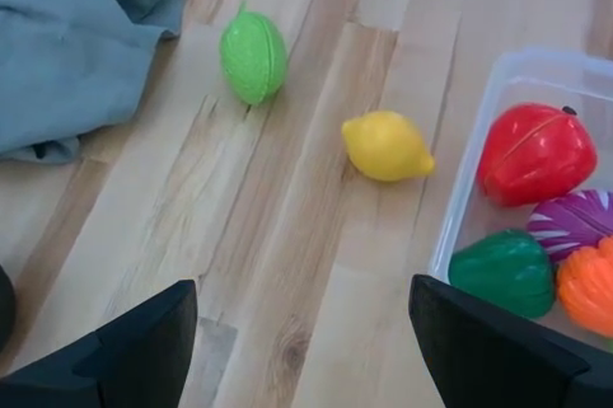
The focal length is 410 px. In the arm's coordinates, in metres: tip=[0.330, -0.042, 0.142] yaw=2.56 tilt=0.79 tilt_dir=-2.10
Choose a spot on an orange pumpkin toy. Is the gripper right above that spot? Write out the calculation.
Orange pumpkin toy: at (611, 276)
Where the gripper would land: (295, 362)
Offset right in the picture ≈ 0.144 m
Offset up in the picture ≈ 0.027 m
Picture right, in the arm's axes = (cos(yaw), sin(yaw)) = (cos(2.56), sin(2.56)) = (-0.836, 0.549)
Picture up, in the arm's axes = (-sin(yaw), cos(yaw)) = (-0.549, -0.836)
Move = offset right * picture right + offset up * picture up = 0.144 * (-0.836, 0.549) + 0.027 * (-0.549, -0.836) = (-0.135, 0.056) m
Goal = tip + move = (0.330, -0.042) + (-0.135, 0.056) = (0.195, 0.014) m
Length of the move = sqrt((-0.135)^2 + 0.056^2) = 0.146 m
Lined up (within 0.02 m)? 0.146 >= 0.02, so no
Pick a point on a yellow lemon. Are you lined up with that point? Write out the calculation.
Yellow lemon: at (388, 151)
Where the gripper would land: (295, 362)
Offset right in the picture ≈ 0.060 m
Offset up in the picture ≈ 0.116 m
Picture right, in the arm's axes = (cos(yaw), sin(yaw)) = (cos(2.56), sin(2.56)) = (-0.836, 0.549)
Picture up, in the arm's axes = (-sin(yaw), cos(yaw)) = (-0.549, -0.836)
Move = offset right * picture right + offset up * picture up = 0.060 * (-0.836, 0.549) + 0.116 * (-0.549, -0.836) = (-0.114, -0.064) m
Goal = tip + move = (0.330, -0.042) + (-0.114, -0.064) = (0.216, -0.106) m
Length of the move = sqrt((-0.114)^2 + (-0.064)^2) = 0.131 m
Lined up (within 0.02 m)? 0.131 >= 0.02, so no
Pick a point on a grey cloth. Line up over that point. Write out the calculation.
Grey cloth: at (40, 55)
Where the gripper would land: (295, 362)
Offset right in the picture ≈ -0.174 m
Offset up in the picture ≈ 0.203 m
Picture right, in the arm's axes = (cos(yaw), sin(yaw)) = (cos(2.56), sin(2.56)) = (-0.836, 0.549)
Picture up, in the arm's axes = (-sin(yaw), cos(yaw)) = (-0.549, -0.836)
Move = offset right * picture right + offset up * picture up = -0.174 * (-0.836, 0.549) + 0.203 * (-0.549, -0.836) = (0.034, -0.265) m
Goal = tip + move = (0.330, -0.042) + (0.034, -0.265) = (0.364, -0.307) m
Length of the move = sqrt(0.034^2 + (-0.265)^2) = 0.267 m
Lined up already (within 0.02 m)? 0.267 >= 0.02, so no
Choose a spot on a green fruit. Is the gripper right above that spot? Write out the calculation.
Green fruit: at (252, 42)
Where the gripper would land: (295, 362)
Offset right in the picture ≈ -0.023 m
Offset up in the picture ≈ 0.204 m
Picture right, in the arm's axes = (cos(yaw), sin(yaw)) = (cos(2.56), sin(2.56)) = (-0.836, 0.549)
Picture up, in the arm's axes = (-sin(yaw), cos(yaw)) = (-0.549, -0.836)
Move = offset right * picture right + offset up * picture up = -0.023 * (-0.836, 0.549) + 0.204 * (-0.549, -0.836) = (-0.093, -0.183) m
Goal = tip + move = (0.330, -0.042) + (-0.093, -0.183) = (0.237, -0.225) m
Length of the move = sqrt((-0.093)^2 + (-0.183)^2) = 0.205 m
Lined up (within 0.02 m)? 0.205 >= 0.02, so no
